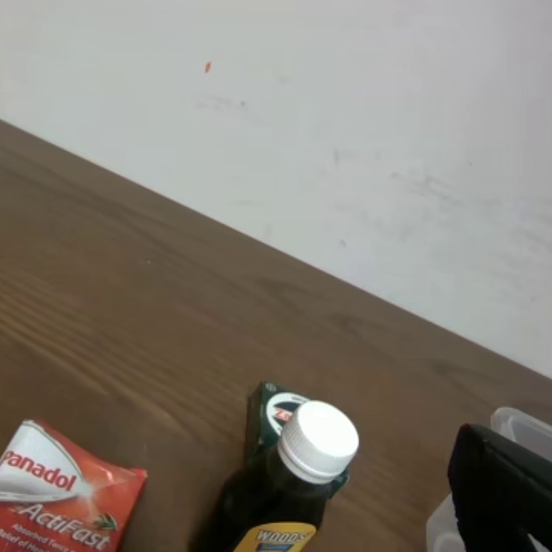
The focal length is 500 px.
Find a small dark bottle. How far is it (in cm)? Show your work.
Pixel: (269, 511)
Opposite edges: (243, 468), (322, 514)
Size in pixels = √((322 − 243)² + (514 − 468)²) = 91 px
True size ≈ 4.0 cm
Distance from the camera = focal length × true size / size in pixels = 500 × 4.0 / 91 = 22.0 cm
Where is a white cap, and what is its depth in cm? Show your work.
Pixel: (319, 439)
Opposite edges: (295, 474), (341, 411)
Size in pixels = √((341 − 295)² + (474 − 411)²) = 78 px
True size ≈ 3.4 cm
Distance from the camera = focal length × true size / size in pixels = 500 × 3.4 / 78 = 21.8 cm
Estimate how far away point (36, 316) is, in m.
0.371
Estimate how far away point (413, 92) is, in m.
0.511
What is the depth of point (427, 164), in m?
0.534
